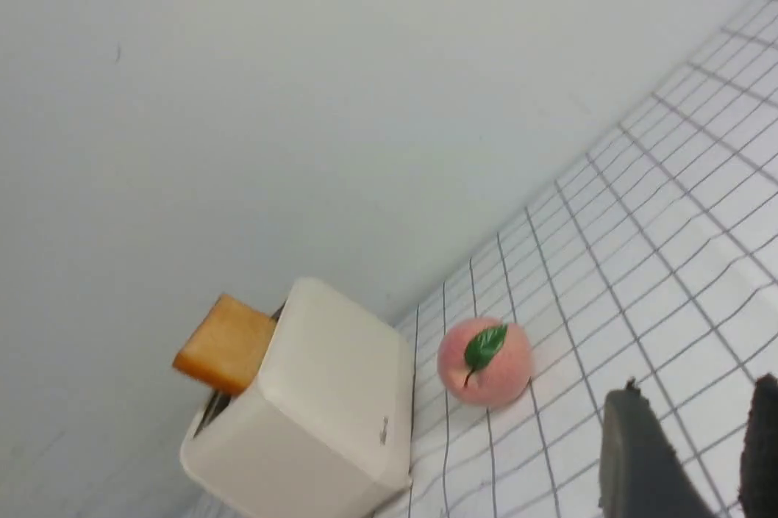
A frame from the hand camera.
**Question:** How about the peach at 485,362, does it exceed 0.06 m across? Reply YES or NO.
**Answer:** YES.

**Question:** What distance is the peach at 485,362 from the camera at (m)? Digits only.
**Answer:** 0.49

